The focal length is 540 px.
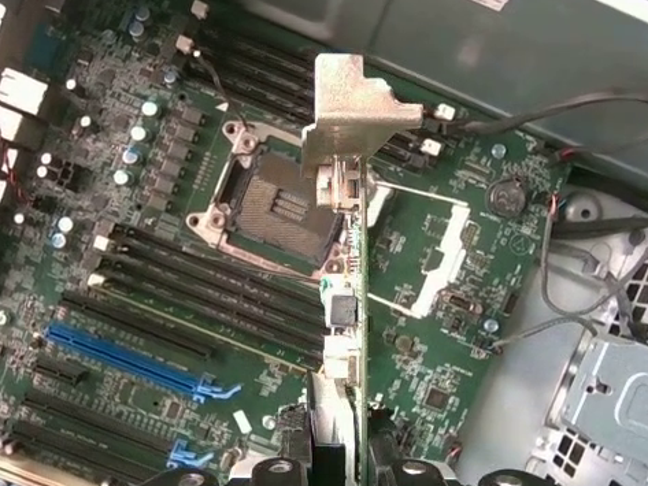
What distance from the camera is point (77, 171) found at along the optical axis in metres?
0.30

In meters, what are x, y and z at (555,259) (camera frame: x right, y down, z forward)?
(0.143, 0.010, 0.337)

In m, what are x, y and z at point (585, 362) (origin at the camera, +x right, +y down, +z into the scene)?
(0.119, 0.055, 0.246)

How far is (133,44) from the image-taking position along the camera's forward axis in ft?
1.00

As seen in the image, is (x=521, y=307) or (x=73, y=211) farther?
(x=521, y=307)

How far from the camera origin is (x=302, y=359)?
12.00 inches

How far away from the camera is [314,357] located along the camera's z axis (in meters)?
0.30

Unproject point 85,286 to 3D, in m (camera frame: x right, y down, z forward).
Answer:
(-0.136, 0.025, 0.301)

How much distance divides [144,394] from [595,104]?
0.28 m

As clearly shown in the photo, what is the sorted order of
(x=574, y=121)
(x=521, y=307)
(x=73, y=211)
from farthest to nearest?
(x=521, y=307) > (x=73, y=211) > (x=574, y=121)

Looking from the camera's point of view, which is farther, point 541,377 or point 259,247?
point 541,377

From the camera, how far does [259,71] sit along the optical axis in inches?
12.10

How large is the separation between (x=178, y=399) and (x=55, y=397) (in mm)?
71

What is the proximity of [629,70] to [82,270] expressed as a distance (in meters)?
0.28

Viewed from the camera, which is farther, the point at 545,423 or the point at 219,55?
the point at 545,423

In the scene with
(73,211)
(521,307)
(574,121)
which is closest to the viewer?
(574,121)

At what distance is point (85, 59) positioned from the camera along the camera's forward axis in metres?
0.30

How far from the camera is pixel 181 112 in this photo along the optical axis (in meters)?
0.30

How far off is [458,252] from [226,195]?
0.13 meters

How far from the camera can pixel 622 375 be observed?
0.778 feet

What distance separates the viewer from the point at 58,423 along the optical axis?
0.984 feet

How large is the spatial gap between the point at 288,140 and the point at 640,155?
188mm

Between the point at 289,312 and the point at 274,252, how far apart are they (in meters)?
0.04
